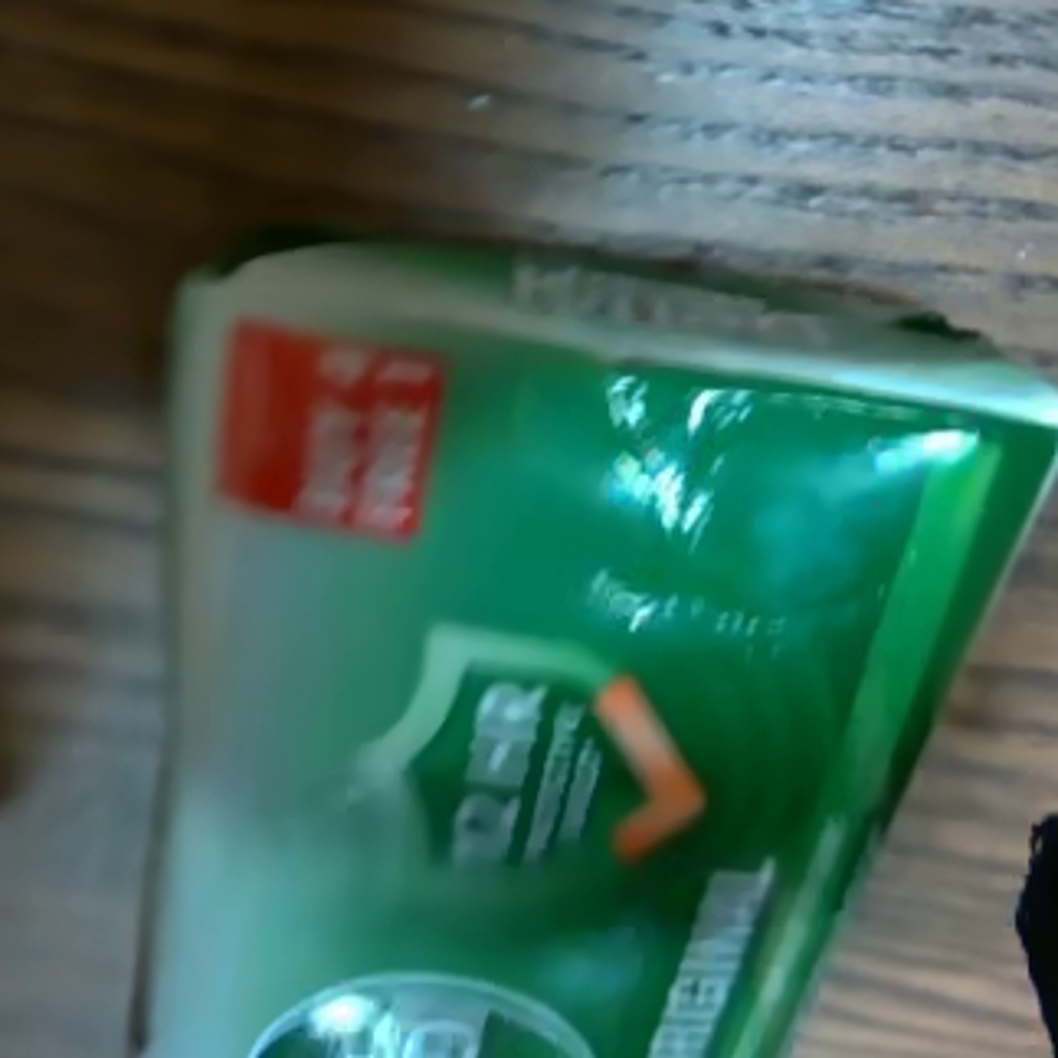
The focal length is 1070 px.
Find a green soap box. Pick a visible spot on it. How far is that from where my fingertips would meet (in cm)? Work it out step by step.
Where the fingertips would meet: at (496, 848), depth ≈ 9.5 cm
Green soap box: at (610, 506), depth ≈ 6.3 cm
Ahead = object depth − fingertip depth = 6.3 − 9.5 = -3.2 cm
Right of the fingertips ≈ 0.7 cm
Down from the fingertips ≈ -3.2 cm
Straight-line distance = √(ahead² + right² + down²) = √((-3.2)² + 0.7² + (-3.2)²) = 4.6 cm
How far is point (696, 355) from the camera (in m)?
0.06
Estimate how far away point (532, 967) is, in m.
0.08
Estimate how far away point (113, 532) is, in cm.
9.0
